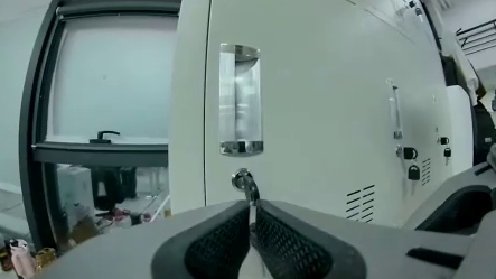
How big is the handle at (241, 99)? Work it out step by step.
Actual size ≈ 11.0 cm
Edge pixels: (241, 46), (241, 155)
Apparent size = 155 - 46 = 109 px
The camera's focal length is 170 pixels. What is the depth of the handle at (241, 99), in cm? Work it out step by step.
Distance = focal length × actual size / apparent size = 170 × 11.0 / 109 = 17.2 cm
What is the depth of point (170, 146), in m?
0.137
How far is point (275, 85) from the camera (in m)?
0.178
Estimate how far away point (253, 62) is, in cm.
17.2
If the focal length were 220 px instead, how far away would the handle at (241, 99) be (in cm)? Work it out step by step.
Distance = focal length × actual size / apparent size = 220 × 11.0 / 109 = 22.2 cm
